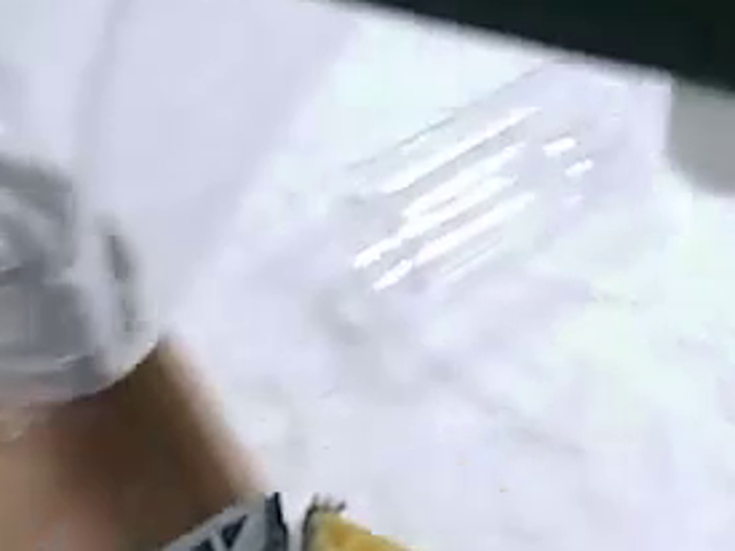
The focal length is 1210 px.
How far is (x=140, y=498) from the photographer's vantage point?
10.53 inches

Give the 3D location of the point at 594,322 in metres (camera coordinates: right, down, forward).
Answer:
(0.056, 0.012, 0.299)

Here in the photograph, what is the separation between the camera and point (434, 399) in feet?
0.933

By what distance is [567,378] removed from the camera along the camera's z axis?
0.289 meters

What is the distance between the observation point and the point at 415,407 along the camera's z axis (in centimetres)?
28.3

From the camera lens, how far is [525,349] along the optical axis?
294 millimetres

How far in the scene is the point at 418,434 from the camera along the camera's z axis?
0.915ft

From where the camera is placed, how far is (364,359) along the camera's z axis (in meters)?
0.290

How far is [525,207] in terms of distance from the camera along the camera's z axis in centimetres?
32.1

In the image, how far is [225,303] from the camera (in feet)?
0.972

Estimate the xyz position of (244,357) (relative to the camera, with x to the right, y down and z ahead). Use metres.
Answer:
(-0.029, 0.019, 0.288)
